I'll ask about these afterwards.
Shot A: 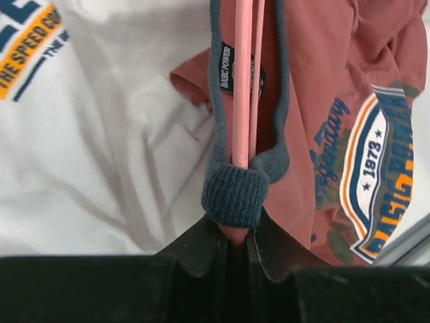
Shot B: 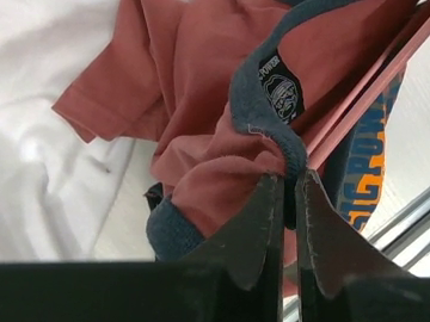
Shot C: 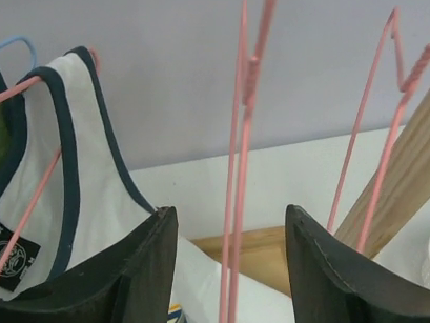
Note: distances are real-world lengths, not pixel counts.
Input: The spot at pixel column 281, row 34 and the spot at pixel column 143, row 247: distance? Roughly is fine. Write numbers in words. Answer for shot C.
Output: Fifty-five centimetres.
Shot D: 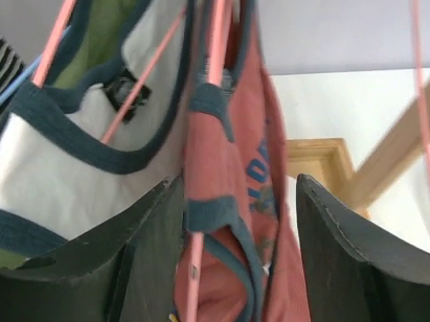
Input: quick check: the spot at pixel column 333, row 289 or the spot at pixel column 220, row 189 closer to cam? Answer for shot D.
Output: The spot at pixel column 333, row 289.
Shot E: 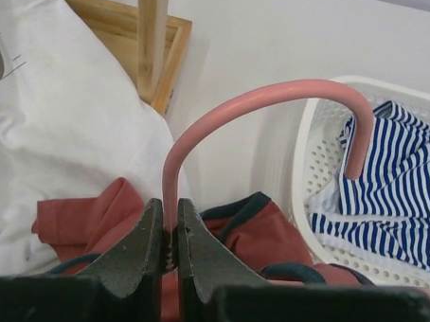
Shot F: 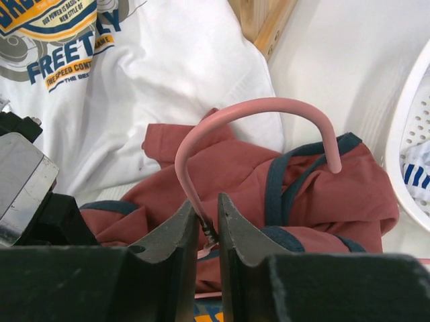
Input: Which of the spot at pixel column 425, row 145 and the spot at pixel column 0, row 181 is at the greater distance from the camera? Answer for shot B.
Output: The spot at pixel column 425, row 145.
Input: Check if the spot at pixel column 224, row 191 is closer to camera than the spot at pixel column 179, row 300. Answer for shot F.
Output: Nope.
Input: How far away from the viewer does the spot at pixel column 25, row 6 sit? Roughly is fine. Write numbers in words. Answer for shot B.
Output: Thirty-two centimetres.
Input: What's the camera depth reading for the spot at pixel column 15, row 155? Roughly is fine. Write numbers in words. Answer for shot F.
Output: Ten centimetres.
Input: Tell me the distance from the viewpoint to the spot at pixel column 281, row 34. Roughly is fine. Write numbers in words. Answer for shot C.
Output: Sixty centimetres.
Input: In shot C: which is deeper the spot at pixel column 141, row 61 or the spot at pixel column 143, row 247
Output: The spot at pixel column 141, row 61.
